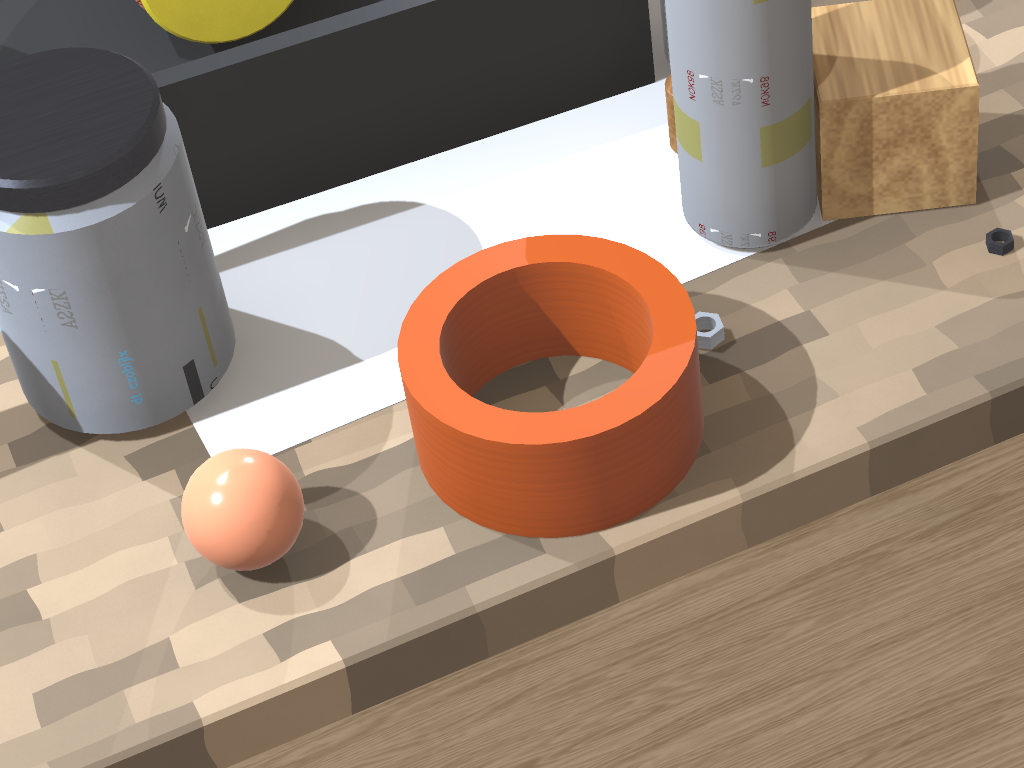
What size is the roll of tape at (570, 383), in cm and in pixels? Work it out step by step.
Physical size ≈ 10.3 cm
Endpoints: (406, 400), (699, 371)
Size in pixels = sqrt((699 - 406)^2 + (400 - 371)^2) = 294 px
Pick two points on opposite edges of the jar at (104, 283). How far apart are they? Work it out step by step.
Physical size ≈ 14.3 cm
Endpoints: (41, 52), (144, 428)
Size in pixels = sqrt((144 - 41)^2 + (428 - 52)^2) = 390 px
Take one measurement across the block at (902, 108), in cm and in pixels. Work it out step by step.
Physical size ≈ 6.2 cm
Endpoints: (815, 111), (978, 106)
Size in pixels = sqrt((978 - 815)^2 + (111 - 106)^2) = 163 px
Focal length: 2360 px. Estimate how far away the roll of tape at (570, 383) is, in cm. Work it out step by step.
Depth = focal length * physical size / size in pixels = 2360 * 10.3 / 294 = 82.7 cm
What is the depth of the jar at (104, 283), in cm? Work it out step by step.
Depth = focal length * physical size / size in pixels = 2360 * 14.3 / 390 = 86.5 cm
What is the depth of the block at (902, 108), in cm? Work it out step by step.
Depth = focal length * physical size / size in pixels = 2360 * 6.2 / 163 = 89.8 cm
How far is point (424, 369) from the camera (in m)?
0.825
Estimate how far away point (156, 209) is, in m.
0.825
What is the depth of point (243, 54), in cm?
92.2
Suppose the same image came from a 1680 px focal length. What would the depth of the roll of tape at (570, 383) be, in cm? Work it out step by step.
Depth = focal length * physical size / size in pixels = 1680 * 10.3 / 294 = 58.9 cm
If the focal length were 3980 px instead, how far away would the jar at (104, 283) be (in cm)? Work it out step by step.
Depth = focal length * physical size / size in pixels = 3980 * 14.3 / 390 = 145.9 cm
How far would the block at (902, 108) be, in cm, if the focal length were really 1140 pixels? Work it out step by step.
Depth = focal length * physical size / size in pixels = 1140 * 6.2 / 163 = 43.4 cm
